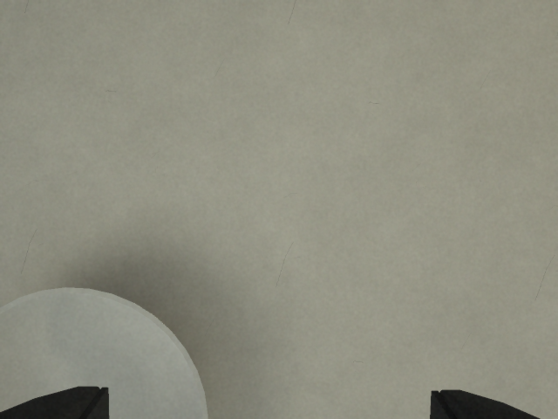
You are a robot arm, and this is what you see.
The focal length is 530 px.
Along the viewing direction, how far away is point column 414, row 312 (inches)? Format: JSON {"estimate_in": 12.9}
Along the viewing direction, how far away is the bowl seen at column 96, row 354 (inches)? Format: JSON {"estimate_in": 12.9}
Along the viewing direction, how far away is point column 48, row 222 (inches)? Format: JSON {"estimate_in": 12.9}
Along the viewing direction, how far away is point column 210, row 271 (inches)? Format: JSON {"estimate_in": 12.9}
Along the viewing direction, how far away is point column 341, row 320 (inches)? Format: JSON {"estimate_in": 12.9}
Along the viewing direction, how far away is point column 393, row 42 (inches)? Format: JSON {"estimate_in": 12.4}
